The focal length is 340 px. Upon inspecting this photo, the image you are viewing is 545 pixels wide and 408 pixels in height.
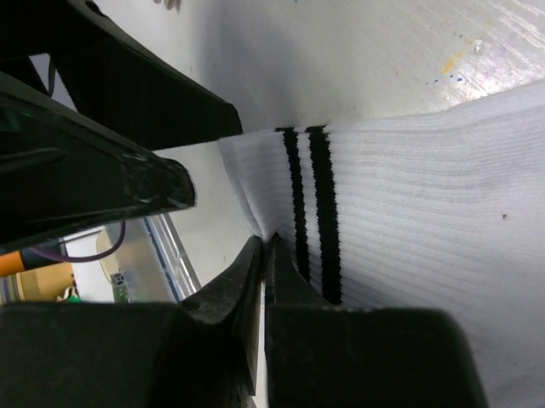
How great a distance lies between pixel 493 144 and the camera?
0.074m

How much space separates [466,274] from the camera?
3.40 inches

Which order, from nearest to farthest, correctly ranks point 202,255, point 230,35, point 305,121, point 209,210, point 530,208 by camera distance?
1. point 530,208
2. point 305,121
3. point 230,35
4. point 209,210
5. point 202,255

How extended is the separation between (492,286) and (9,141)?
133 mm

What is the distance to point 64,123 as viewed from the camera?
8.8cm

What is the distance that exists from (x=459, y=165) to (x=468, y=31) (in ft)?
0.098

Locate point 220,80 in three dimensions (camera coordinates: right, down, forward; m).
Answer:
(-0.031, -0.064, 0.175)

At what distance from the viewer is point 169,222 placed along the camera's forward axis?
32.9 cm

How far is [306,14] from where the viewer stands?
113 millimetres

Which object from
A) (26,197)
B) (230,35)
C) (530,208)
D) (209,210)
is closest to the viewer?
(530,208)

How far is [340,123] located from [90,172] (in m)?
0.078

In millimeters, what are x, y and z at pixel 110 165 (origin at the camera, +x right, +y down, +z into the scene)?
(-48, -10, 93)

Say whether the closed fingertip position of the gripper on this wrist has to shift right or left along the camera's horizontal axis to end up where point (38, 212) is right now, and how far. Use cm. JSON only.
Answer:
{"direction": "left", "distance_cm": 7.0}

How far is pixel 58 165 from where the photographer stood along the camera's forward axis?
94 mm

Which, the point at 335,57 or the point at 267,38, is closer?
the point at 335,57

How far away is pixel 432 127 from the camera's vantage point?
0.085 meters

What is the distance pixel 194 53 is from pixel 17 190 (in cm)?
12.8

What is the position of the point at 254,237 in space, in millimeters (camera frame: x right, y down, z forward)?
(-11, 15, 140)

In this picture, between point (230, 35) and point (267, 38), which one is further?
point (230, 35)

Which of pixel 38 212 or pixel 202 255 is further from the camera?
pixel 202 255

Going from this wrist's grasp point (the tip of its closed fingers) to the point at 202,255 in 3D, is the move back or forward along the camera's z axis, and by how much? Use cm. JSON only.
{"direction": "forward", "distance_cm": 12.3}

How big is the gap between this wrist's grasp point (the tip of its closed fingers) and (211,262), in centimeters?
12.1

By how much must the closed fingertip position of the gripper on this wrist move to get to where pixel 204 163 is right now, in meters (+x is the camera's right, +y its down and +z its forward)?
(-0.044, -0.044, 0.073)

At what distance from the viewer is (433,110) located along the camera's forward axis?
8.5 cm

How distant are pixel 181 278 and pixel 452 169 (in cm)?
30.7

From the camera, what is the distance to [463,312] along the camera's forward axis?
89 mm

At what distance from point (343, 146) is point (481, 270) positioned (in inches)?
2.11
